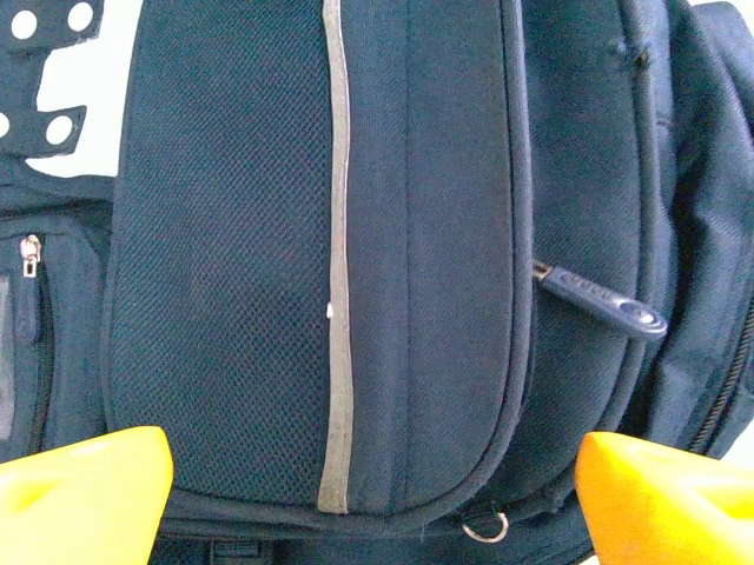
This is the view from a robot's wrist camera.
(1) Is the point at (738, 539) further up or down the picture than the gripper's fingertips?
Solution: down
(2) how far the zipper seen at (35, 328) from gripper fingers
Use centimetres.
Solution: 18.6
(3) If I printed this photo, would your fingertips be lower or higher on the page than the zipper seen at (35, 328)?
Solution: lower
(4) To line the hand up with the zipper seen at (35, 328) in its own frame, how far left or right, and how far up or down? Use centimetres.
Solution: left: 15.0 / down: 3.4
